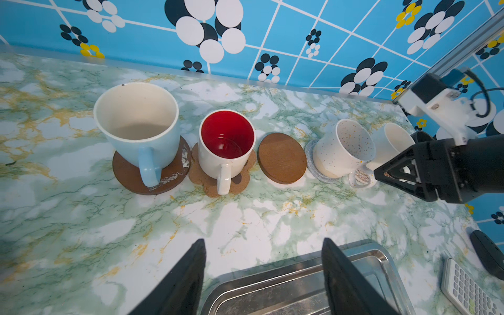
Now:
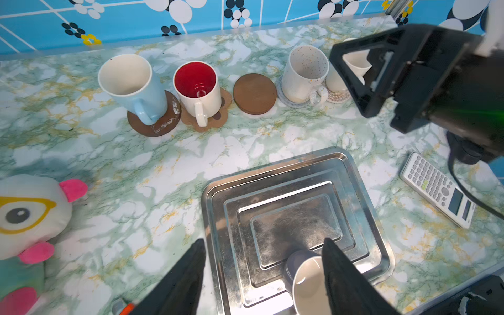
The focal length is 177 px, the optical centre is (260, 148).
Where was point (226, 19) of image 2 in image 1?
[255, 71]
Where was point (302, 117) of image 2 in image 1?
[333, 195]
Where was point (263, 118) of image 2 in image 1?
[290, 190]
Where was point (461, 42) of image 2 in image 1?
moved
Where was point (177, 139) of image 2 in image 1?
[178, 204]
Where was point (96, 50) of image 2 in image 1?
[94, 64]
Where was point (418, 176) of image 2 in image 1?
[463, 293]
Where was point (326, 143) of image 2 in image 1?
[361, 234]
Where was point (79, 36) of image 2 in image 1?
[77, 43]
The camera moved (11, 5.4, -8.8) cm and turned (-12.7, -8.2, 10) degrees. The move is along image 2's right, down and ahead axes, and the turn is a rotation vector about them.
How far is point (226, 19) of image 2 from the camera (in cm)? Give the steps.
In image 1: (255, 71)
Lens distortion: small, but non-square pixels can throw off triangulation
Estimated depth ≈ 52.2 cm
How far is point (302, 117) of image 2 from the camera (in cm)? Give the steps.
In image 1: (333, 195)
Lens distortion: small
Without the rotation = (333, 195) rotated by (12.7, 8.2, -10) degrees = (366, 141)
Shift in x = 366 - 302 = 64 px
Pixels from centre = 366 - 260 = 106 px
Depth = (focal length * move right - pixels from centre * move ahead) / shift = (177 * 11 - 106 * (-8.8)) / 64 = (1947 - (-932.8)) / 64 = 2879.8 / 64 = 45.0 cm
